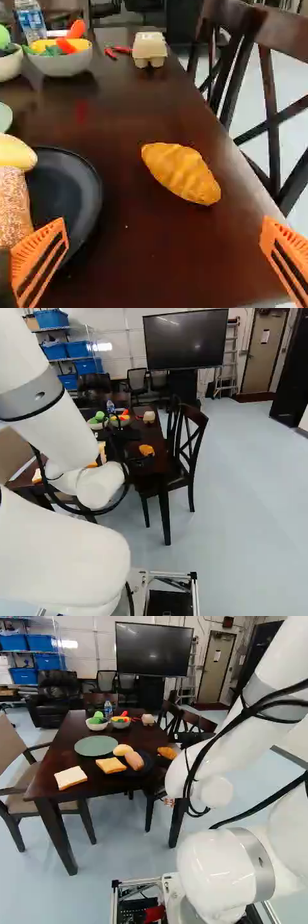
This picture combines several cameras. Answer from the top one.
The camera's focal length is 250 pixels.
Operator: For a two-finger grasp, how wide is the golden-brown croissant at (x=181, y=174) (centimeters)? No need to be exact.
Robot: Approx. 6 centimeters
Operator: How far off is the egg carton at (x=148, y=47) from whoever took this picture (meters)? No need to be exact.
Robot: Approx. 0.68 meters
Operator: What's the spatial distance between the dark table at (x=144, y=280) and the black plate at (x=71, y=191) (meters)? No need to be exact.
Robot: Approx. 0.16 meters
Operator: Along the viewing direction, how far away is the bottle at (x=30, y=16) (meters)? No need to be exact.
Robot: Approx. 0.67 meters
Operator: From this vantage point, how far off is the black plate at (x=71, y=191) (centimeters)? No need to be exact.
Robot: Approx. 34 centimeters
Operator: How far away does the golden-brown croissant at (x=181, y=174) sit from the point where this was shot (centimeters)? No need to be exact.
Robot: Approx. 32 centimeters
